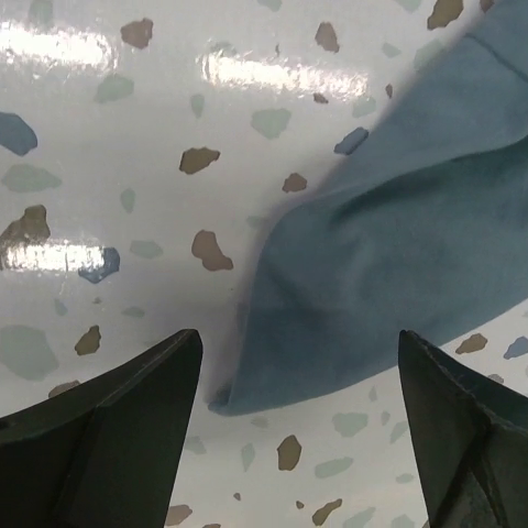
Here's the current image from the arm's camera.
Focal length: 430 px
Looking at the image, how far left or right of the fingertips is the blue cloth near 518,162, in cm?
Right by 9.1 centimeters.

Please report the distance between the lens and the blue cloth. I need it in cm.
17.9 centimeters.

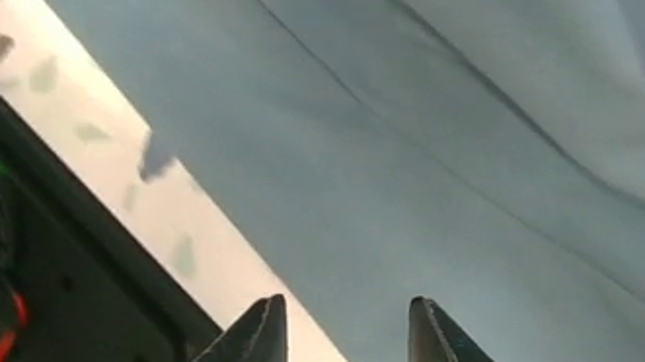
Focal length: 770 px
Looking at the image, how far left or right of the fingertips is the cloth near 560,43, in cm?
Right by 6.1 centimeters.

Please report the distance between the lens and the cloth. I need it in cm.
22.1 centimeters.

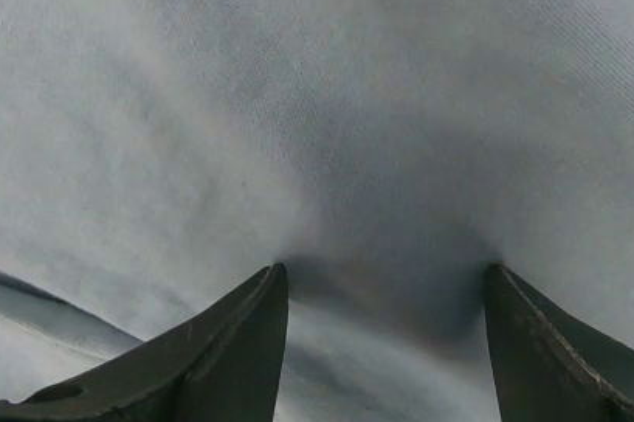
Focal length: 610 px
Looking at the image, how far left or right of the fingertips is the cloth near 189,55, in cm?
Left by 4.0 centimeters.

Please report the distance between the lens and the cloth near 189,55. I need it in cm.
12.5 centimeters.

